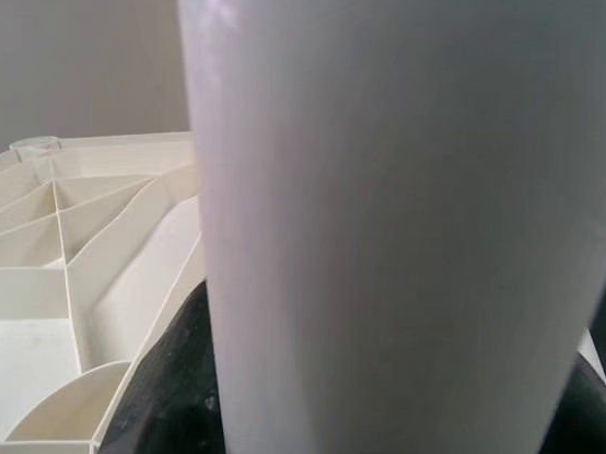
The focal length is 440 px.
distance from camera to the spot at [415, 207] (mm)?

Approximately 47 mm.

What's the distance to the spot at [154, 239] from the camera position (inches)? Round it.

Approximately 12 in.

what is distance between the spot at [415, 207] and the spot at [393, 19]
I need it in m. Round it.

Approximately 0.02 m.

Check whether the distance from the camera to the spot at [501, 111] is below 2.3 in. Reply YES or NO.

YES.

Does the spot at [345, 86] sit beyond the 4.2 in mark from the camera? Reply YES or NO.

NO.

